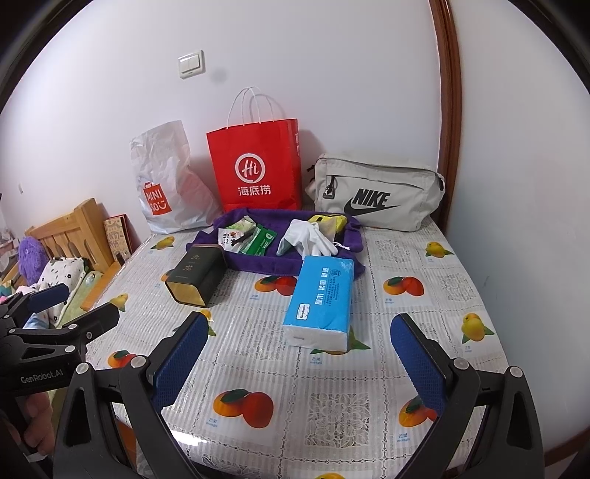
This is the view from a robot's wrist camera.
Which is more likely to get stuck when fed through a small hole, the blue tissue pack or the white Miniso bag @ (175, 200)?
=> the white Miniso bag
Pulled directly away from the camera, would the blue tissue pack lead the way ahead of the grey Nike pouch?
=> no
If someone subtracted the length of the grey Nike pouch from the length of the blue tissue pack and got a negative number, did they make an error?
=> no
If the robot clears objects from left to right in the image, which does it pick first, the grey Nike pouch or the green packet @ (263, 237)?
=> the green packet
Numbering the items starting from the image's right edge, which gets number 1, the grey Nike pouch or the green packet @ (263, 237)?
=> the grey Nike pouch
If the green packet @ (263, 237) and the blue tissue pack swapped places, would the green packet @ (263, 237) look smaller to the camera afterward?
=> no
